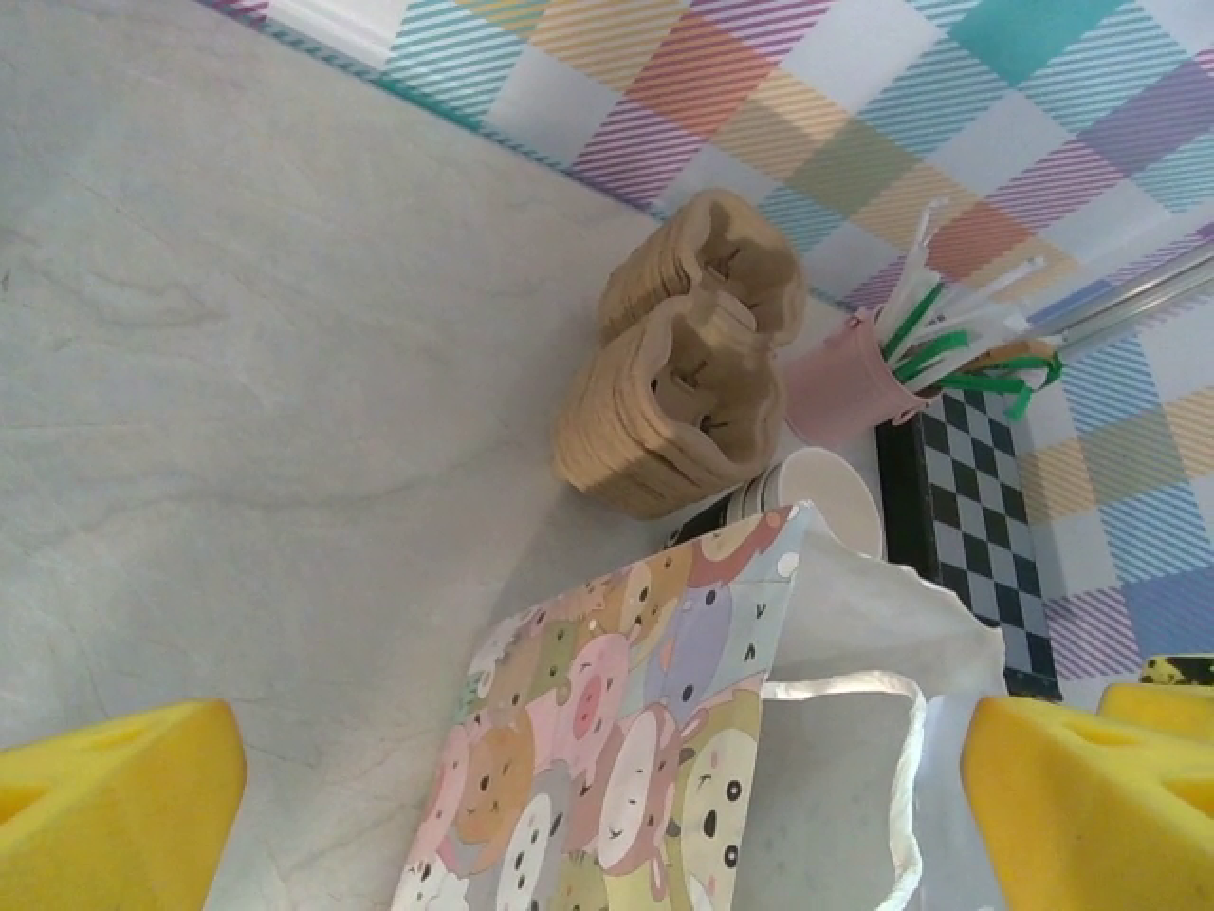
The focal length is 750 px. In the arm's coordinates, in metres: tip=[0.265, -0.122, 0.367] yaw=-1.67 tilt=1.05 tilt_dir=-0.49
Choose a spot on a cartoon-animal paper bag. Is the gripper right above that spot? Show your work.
Cartoon-animal paper bag: at (592, 788)
Going straight down, the gripper lands at: (200, 815)
Error right in the picture ≈ 0.106 m
Error up in the picture ≈ 0.006 m
Picture right, in the arm's axes = (cos(yaw), sin(yaw)) = (cos(-1.67), sin(-1.67)) = (-0.099, -0.995)
Picture up, in the arm's axes = (-sin(yaw), cos(yaw)) = (0.995, -0.099)
Move = error right × picture right + error up × picture up = 0.106 × (-0.099, -0.995) + 0.006 × (0.995, -0.099) = (-0.005, -0.106) m
Target = tip + move = (0.265, -0.122) + (-0.005, -0.106) = (0.260, -0.228) m
Length of the move = √((-0.005)² + (-0.106)²) = 0.106 m
Lined up (within 0.02 m)? 0.106 ≥ 0.02, so no
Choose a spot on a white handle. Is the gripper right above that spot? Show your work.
White handle: at (869, 682)
Going straight down, the gripper lands at: (200, 815)
Error right in the picture ≈ 0.117 m
Error up in the picture ≈ 0.025 m
Picture right, in the arm's axes = (cos(yaw), sin(yaw)) = (cos(-1.67), sin(-1.67)) = (-0.099, -0.995)
Picture up, in the arm's axes = (-sin(yaw), cos(yaw)) = (0.995, -0.099)
Move = error right × picture right + error up × picture up = 0.117 × (-0.099, -0.995) + 0.025 × (0.995, -0.099) = (0.013, -0.119) m
Target = tip + move = (0.265, -0.122) + (0.013, -0.119) = (0.278, -0.241) m
Length of the move = √(0.013² + (-0.119)²) = 0.120 m
Lined up (within 0.02 m)? 0.120 ≥ 0.02, so no
